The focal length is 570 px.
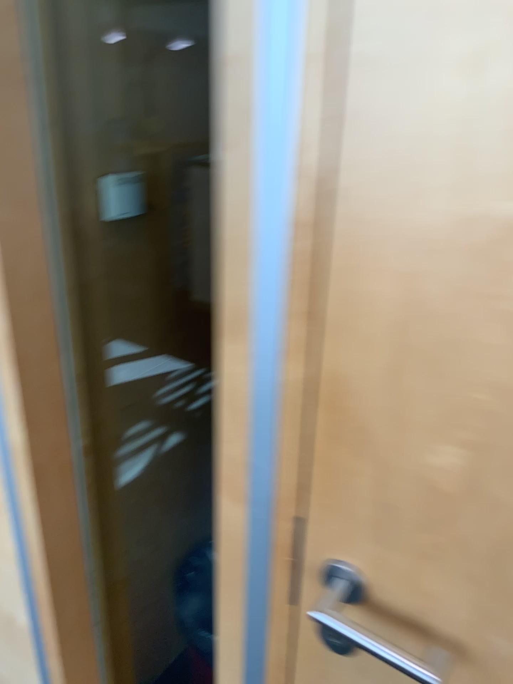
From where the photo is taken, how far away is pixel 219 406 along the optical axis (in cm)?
75

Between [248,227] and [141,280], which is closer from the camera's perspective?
[248,227]

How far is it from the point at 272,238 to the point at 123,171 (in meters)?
0.59

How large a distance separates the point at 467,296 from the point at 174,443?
1105mm

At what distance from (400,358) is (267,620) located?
0.44 metres

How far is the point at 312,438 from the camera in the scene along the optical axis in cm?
62

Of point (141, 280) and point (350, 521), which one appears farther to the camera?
point (141, 280)

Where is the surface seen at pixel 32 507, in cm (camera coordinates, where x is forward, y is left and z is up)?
(107, 42, -33)

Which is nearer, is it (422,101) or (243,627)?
(422,101)

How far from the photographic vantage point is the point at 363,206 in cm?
51

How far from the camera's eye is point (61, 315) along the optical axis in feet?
3.12

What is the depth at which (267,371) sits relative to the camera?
24.8 inches

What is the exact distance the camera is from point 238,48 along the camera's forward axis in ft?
3.74

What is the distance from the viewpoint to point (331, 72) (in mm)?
486

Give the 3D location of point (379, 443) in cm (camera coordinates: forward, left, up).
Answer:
(57, -13, -11)

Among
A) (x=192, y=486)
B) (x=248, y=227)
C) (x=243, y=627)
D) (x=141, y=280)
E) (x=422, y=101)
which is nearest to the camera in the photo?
(x=422, y=101)

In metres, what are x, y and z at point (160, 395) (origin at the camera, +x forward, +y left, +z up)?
(1.17, 0.20, -0.13)

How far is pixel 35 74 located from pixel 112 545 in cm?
100

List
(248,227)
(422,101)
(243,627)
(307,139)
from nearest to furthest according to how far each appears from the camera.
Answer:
1. (422,101)
2. (307,139)
3. (248,227)
4. (243,627)

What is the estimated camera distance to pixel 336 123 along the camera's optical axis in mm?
498

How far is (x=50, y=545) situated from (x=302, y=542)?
2.16ft

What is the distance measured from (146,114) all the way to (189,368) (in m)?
0.55

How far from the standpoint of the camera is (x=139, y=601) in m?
1.47
